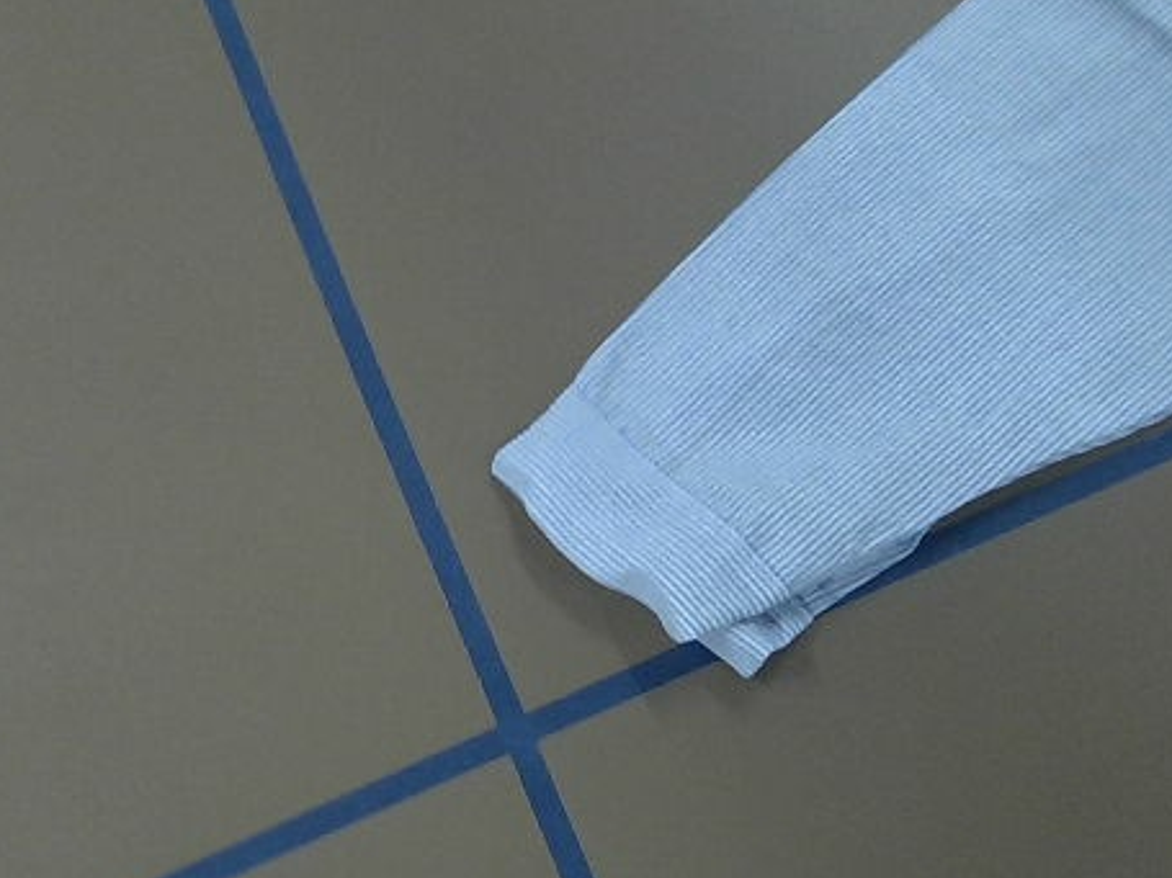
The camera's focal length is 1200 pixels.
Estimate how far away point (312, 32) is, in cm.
46.8
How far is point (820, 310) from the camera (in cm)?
42.1
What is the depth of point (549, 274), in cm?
43.8
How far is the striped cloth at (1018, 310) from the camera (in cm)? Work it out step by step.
True size: about 15.0 cm
Edges: (840, 116), (1129, 431)
Size in pixels = sqrt((1129 - 840)^2 + (431 - 116)^2) = 427 px
Distance = focal length * true size / size in pixels = 1200 * 15.0 / 427 = 42.2 cm
